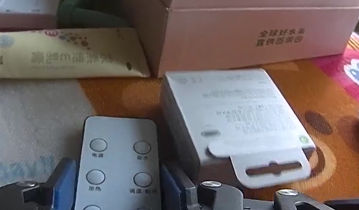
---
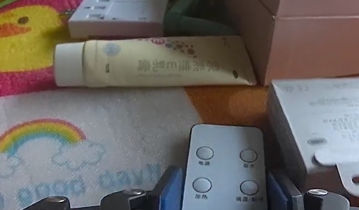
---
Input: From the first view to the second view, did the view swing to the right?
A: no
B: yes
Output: A
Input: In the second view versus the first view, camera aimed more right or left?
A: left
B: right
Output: A
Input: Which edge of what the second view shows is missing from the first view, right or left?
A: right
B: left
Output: B
